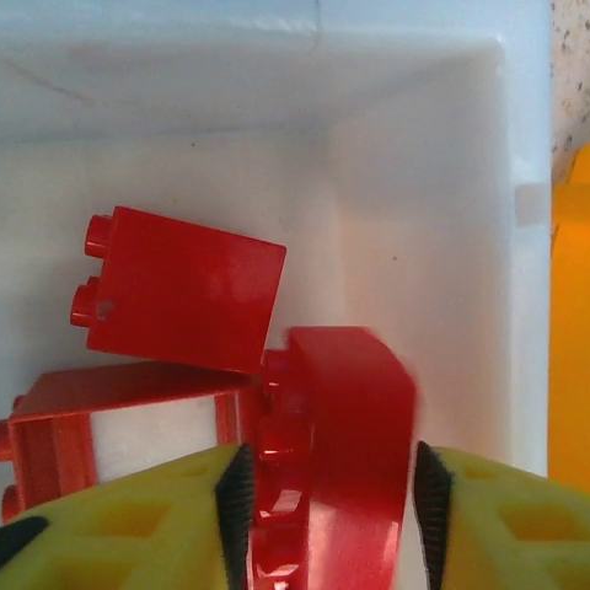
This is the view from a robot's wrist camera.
Prompt: Measure how far the red block at (181,290) sits above or below the gripper's centerline in the wrist view. Report lengths in cm. Digits only. Positive means up.
Response: +2.5

Prompt: Measure how far the held red brick at (348,392) sits above or below the gripper's centerline in the wrist view. Report lengths in cm. Digits only. Count up as positive.
Response: +1.6

